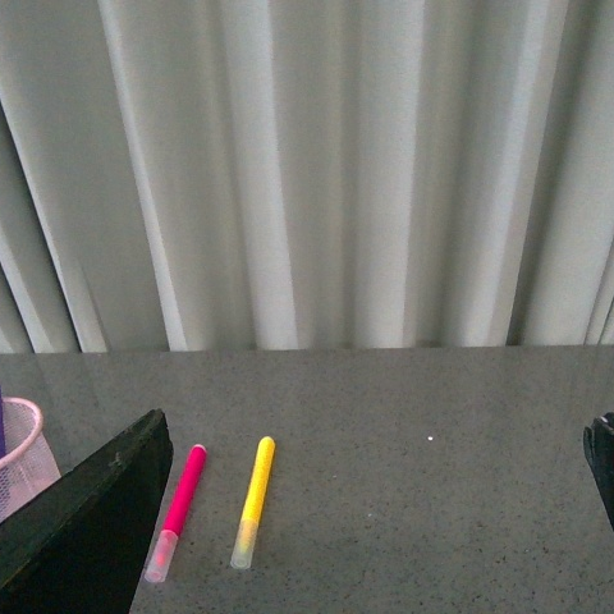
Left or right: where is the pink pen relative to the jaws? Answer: left
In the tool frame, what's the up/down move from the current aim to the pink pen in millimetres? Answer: down 287
